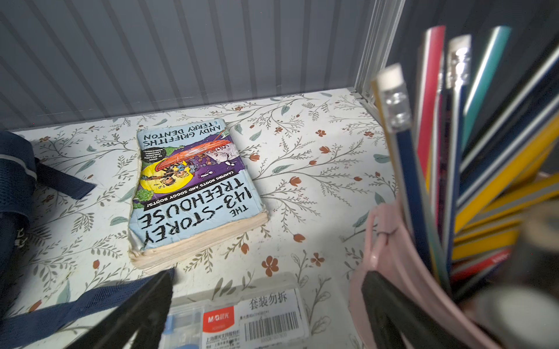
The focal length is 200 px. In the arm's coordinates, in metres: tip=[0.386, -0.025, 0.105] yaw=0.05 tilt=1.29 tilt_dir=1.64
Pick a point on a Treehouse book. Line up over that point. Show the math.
Treehouse book: at (194, 187)
Spot straight below the gripper: (273, 322)
Gap right in the picture ≈ -0.090 m
Gap up in the picture ≈ 0.121 m
Picture right, in the arm's axes = (cos(yaw), sin(yaw)) = (cos(0.05), sin(0.05)) = (0.999, 0.050)
Picture up, in the arm's axes = (-sin(yaw), cos(yaw)) = (-0.050, 0.999)
Move = gap right · picture right + gap up · picture up = -0.090 · (0.999, 0.050) + 0.121 · (-0.050, 0.999) = (-0.096, 0.116) m
Target = tip + move = (0.386, -0.025) + (-0.096, 0.116) = (0.290, 0.091) m
Distance to move = √((-0.096)² + 0.116²) = 0.151 m
Already lined up (within 0.02 m)? 0.151 ≥ 0.02, so no
